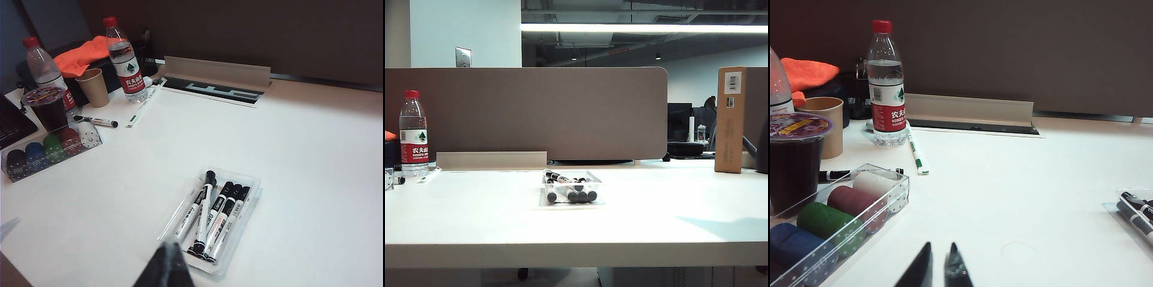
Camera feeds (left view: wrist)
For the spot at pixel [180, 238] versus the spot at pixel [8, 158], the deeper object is the spot at pixel [8, 158].
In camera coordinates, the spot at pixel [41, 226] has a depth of 0.48 m.
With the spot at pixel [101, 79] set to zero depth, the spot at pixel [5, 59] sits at 0.92 m.
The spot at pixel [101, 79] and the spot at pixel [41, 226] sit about 0.44 m from each other.
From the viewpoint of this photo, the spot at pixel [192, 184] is 0.50 m away.
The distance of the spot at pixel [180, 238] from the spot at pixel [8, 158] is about 0.45 m.
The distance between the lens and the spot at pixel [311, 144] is 0.53 m.
